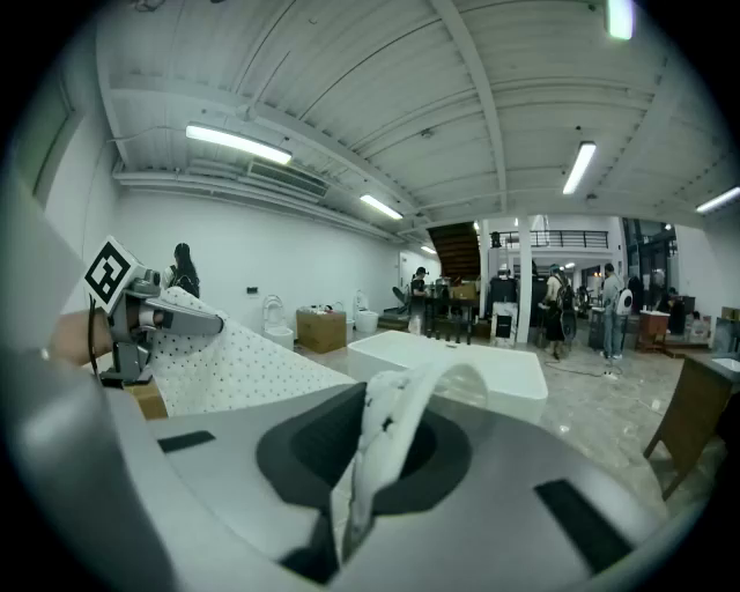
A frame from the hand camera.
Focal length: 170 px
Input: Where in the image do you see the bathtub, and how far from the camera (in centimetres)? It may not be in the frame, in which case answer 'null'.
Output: x=505, y=374, 92 cm
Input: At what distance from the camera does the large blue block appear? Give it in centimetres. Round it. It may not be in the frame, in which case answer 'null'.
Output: null
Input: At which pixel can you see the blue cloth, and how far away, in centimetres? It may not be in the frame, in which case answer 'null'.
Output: null
